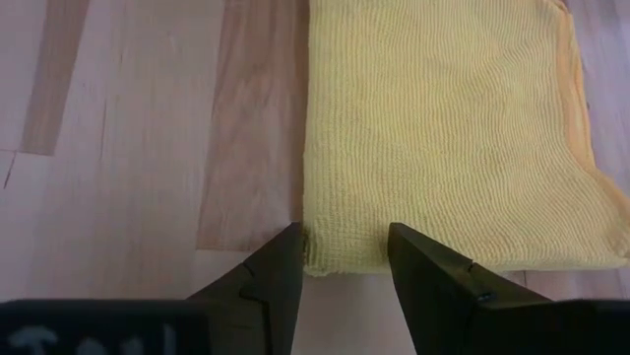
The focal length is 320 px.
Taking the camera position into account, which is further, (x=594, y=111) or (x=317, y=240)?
(x=594, y=111)

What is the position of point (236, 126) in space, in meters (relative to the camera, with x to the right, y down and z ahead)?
(-0.029, -0.019, 0.118)

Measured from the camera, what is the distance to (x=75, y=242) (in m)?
0.093

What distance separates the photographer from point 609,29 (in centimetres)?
22.3

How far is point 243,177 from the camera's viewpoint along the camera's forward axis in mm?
114

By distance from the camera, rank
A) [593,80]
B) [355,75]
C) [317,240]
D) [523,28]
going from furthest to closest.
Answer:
1. [593,80]
2. [523,28]
3. [355,75]
4. [317,240]

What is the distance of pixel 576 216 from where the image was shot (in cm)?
14.1

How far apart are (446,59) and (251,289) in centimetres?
13.6

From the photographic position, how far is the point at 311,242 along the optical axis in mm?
108

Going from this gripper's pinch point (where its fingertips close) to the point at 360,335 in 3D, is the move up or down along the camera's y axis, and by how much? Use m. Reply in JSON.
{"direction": "down", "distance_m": 0.038}

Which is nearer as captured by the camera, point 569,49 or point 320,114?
point 320,114

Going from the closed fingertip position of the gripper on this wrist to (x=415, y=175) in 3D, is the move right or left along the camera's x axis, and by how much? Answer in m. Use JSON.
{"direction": "right", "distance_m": 0.029}

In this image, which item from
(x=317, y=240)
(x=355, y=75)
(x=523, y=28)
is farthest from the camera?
(x=523, y=28)

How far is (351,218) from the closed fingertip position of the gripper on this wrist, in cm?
0.6

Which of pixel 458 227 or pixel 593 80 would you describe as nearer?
pixel 458 227

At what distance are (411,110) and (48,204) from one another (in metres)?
0.132

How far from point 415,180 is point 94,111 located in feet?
0.382

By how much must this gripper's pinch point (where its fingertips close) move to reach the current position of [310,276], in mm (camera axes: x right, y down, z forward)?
(-12, 16, 4)

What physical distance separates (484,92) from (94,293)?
0.563ft

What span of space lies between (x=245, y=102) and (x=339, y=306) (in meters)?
0.083

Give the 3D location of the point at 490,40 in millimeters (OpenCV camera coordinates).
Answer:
(88, -70, 160)

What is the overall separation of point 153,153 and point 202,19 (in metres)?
0.057

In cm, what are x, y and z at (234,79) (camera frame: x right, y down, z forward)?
(-3.1, -3.8, 12.2)

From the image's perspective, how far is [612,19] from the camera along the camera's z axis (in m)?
0.228

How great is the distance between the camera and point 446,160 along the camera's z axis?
0.440ft

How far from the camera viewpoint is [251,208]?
0.113 m

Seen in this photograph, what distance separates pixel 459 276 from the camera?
6.7 centimetres
